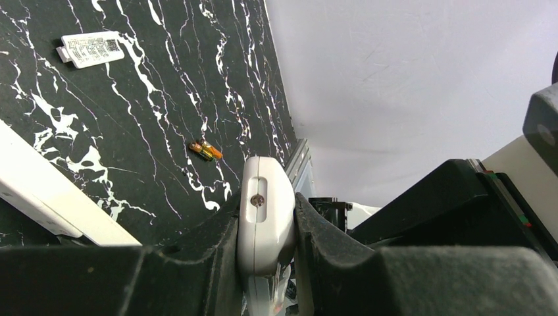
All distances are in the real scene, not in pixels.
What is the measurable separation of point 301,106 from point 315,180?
237 mm

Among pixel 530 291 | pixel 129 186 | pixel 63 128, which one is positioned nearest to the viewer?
pixel 530 291

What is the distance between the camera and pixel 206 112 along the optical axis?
38.2cm

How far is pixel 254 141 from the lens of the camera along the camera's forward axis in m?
0.52

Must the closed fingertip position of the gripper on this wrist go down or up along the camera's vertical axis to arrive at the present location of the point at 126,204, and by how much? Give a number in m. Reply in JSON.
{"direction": "down", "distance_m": 0.022}

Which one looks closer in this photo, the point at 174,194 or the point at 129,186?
the point at 129,186

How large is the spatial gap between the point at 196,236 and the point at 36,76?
199mm

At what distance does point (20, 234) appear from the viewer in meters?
0.18

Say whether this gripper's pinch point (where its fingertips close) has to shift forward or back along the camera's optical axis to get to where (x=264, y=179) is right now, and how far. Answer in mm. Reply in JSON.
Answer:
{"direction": "back", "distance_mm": 41}

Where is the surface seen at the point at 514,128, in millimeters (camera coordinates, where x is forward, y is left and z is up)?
(615, -527, 72)

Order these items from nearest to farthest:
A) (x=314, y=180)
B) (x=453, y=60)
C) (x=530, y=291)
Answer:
(x=530, y=291)
(x=453, y=60)
(x=314, y=180)

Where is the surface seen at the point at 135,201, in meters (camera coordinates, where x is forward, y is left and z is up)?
(0.269, 0.131, -0.039)

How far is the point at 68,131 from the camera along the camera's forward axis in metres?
0.21

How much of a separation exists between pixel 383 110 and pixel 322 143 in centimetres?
18.4

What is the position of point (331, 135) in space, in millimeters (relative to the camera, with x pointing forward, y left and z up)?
(772, -157, 69)

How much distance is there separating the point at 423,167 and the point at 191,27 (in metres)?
0.64

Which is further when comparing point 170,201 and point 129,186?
point 170,201

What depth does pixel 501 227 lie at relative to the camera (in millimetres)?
133

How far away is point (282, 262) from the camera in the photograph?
3.87 inches

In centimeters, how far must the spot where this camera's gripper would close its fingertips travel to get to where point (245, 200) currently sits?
4.7

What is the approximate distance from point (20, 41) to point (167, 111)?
0.454ft

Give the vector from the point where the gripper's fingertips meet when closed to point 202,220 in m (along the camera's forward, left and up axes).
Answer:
(0.214, 0.088, -0.059)

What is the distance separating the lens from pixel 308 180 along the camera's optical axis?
83.1 centimetres

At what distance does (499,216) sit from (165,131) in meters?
0.29

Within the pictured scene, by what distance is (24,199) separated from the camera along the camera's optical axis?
16.6 centimetres

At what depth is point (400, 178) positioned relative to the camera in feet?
2.53

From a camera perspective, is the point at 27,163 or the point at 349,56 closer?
the point at 27,163
